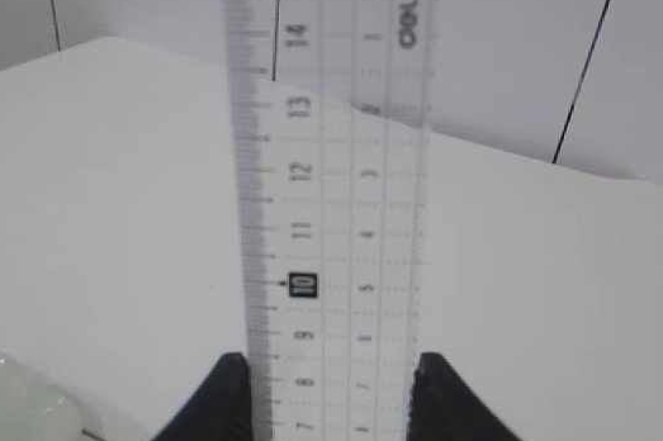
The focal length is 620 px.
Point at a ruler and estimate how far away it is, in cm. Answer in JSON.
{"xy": [332, 29], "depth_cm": 9.0}
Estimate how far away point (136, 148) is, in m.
0.70
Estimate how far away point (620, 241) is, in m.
0.64
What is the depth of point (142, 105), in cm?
79.6
